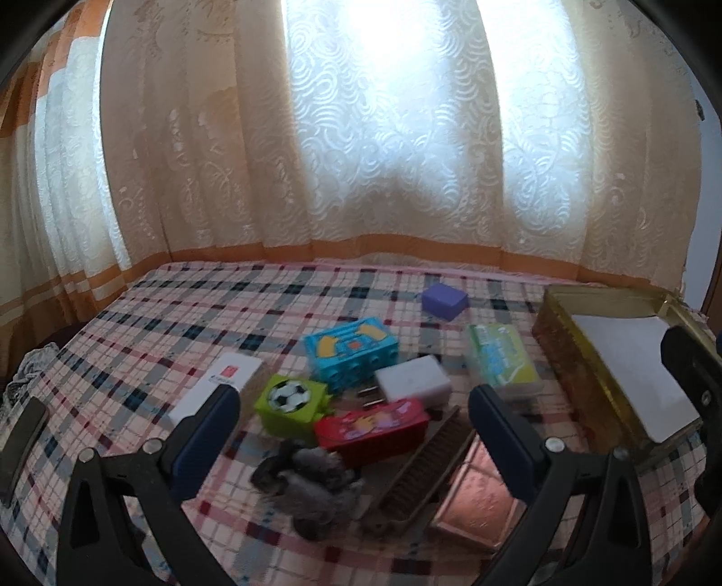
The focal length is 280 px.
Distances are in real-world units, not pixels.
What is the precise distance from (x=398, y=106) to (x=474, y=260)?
0.782 ft

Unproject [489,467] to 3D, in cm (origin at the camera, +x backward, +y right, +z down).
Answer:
(-12.3, 7.7, 9.0)

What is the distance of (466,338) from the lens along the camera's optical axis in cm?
21.6

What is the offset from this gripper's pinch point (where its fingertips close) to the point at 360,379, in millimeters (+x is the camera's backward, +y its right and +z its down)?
(-70, 6, 18)

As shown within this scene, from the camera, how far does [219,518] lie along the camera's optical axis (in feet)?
0.37

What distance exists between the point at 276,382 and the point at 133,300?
14.42 inches

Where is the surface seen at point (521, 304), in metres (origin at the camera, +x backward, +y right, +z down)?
(-0.290, 0.204, -0.005)

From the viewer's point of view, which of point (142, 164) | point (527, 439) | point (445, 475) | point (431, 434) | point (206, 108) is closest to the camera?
point (527, 439)

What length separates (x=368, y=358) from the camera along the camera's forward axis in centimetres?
19.6

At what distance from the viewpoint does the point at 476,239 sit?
0.34 metres

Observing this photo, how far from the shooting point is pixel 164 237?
43.8 centimetres

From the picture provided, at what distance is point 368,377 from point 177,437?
153 mm

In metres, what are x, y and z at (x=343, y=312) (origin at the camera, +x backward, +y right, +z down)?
(-0.294, -0.010, 0.005)

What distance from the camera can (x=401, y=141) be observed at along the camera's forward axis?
12.41 inches

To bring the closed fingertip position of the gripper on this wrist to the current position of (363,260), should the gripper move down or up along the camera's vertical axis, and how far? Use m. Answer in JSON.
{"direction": "up", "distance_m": 0.104}

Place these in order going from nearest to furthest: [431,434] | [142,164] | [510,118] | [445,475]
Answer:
[445,475]
[431,434]
[510,118]
[142,164]

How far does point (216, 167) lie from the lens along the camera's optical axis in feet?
1.13

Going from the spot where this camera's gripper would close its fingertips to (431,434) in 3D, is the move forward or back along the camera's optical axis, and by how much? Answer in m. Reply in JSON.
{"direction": "forward", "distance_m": 0.019}

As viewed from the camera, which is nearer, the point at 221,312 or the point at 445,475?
the point at 445,475

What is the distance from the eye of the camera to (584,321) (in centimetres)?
23.3

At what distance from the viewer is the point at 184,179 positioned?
0.36 m

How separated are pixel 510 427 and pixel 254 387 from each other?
16.6cm

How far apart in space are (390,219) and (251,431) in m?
0.32

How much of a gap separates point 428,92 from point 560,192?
8.39 inches

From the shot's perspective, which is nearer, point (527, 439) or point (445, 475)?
point (527, 439)

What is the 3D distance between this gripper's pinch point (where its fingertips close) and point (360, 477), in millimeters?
67

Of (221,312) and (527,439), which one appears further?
(221,312)
